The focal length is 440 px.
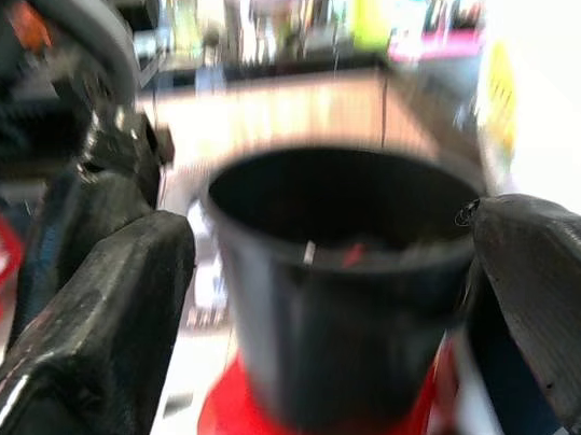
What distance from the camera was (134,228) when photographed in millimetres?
82

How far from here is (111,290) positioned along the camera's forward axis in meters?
0.064

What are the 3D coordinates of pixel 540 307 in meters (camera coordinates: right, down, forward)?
(0.045, 0.016, 0.077)

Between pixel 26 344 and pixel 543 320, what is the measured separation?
0.083 meters

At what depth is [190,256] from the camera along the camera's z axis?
0.096 metres

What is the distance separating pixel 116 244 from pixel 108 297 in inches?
0.57

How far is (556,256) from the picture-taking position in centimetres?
7.1

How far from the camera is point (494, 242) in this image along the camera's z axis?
9.3 centimetres

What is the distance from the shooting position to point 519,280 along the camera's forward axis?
0.272ft

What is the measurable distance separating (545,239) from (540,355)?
2.2 cm

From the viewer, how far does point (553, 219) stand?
0.076 meters

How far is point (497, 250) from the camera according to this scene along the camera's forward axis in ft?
0.300

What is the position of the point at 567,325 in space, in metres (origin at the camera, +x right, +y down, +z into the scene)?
(0.046, 0.018, 0.070)

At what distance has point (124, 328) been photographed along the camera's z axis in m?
0.063

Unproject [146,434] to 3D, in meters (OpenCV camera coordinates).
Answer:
(-0.025, 0.037, 0.074)
